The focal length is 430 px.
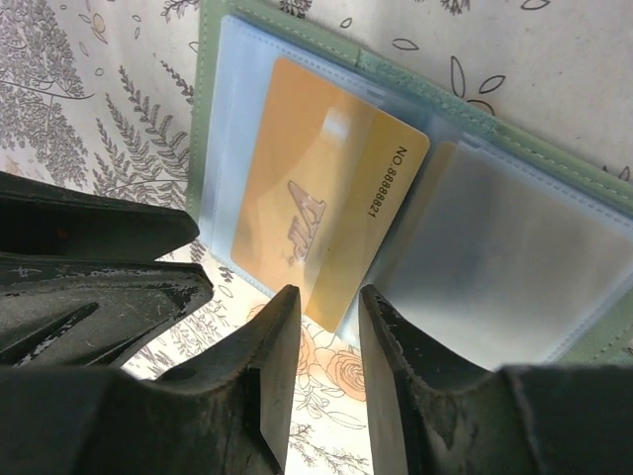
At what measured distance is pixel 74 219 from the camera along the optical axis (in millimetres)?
156

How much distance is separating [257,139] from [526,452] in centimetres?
13.4

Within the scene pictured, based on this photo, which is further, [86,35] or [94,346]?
[86,35]

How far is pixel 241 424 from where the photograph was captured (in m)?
0.06

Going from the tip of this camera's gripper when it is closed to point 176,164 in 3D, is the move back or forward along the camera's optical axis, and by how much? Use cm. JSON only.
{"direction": "forward", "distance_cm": 4.4}

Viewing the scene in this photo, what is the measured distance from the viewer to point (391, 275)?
0.14 metres

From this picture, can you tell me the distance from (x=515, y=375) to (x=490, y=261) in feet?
0.31

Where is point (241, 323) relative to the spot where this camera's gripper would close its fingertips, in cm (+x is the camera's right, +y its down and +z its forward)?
(-4.1, 2.3, 6.5)

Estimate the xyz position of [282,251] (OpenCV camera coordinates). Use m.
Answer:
(-0.013, 0.005, 0.162)

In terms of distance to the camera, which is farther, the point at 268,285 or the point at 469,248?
the point at 268,285

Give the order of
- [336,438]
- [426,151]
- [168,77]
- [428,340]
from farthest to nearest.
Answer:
[336,438] → [168,77] → [426,151] → [428,340]

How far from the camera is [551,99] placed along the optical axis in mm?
102

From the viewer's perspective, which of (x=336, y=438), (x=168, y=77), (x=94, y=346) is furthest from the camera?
(x=336, y=438)

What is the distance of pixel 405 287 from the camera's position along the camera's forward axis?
14.0 cm

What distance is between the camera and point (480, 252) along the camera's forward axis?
0.12 meters

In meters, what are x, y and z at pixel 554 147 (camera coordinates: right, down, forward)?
(0.060, -0.023, 0.106)

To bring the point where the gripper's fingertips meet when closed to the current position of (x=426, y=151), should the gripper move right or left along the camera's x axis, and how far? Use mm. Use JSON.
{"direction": "right", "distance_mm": 26}

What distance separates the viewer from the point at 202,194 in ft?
0.59

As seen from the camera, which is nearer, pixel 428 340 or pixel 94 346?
pixel 428 340

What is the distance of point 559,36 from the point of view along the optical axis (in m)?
0.10

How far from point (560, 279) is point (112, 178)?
211 millimetres

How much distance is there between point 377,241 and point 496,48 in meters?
0.06

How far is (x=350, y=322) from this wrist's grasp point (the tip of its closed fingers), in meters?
0.02

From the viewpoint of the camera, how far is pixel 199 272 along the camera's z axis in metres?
0.14

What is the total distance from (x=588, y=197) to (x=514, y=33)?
0.145 ft

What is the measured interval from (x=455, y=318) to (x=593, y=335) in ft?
0.13

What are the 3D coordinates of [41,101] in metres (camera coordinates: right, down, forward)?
(-0.149, -0.074, 0.236)
